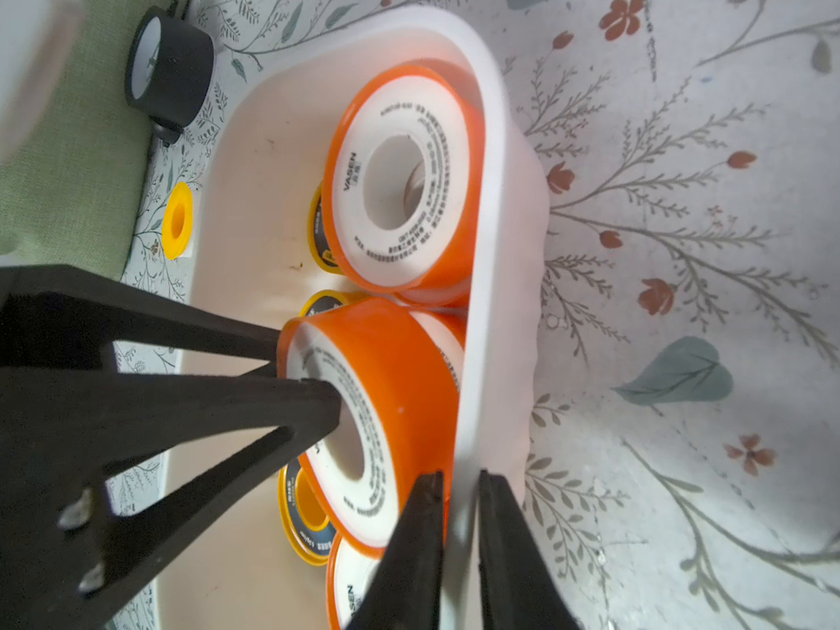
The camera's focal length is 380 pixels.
Of the orange sealing tape spool at <409, 129> and the small black alarm clock, the one the claw is nearest to is the orange sealing tape spool.
